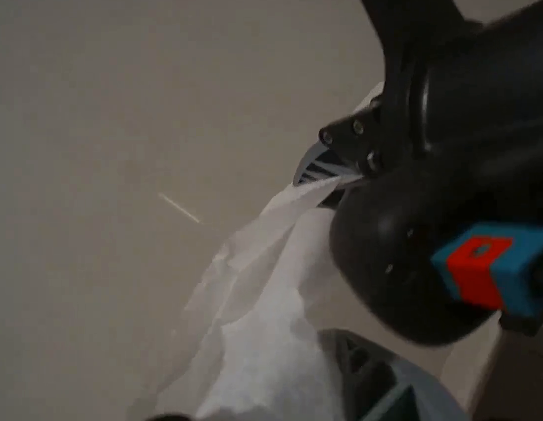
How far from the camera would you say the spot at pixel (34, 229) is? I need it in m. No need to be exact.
0.36 metres.
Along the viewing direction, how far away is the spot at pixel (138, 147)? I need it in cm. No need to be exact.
40 centimetres.
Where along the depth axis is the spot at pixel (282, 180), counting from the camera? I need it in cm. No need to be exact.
40 centimetres.
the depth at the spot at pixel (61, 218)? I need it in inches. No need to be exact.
14 inches.
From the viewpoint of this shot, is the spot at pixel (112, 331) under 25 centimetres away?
Nope.
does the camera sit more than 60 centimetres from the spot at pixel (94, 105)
Nope.
